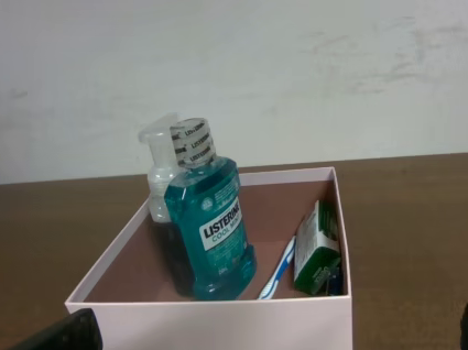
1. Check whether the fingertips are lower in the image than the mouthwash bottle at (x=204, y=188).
Yes.
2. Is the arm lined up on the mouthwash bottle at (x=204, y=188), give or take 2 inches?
No.
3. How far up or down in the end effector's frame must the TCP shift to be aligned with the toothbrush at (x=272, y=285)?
15.8 centimeters down.
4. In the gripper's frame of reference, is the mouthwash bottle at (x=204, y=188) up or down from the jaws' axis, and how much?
4.2 centimeters down.
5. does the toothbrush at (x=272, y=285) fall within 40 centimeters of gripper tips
Yes.
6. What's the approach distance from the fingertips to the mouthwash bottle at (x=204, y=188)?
19.2 centimeters.
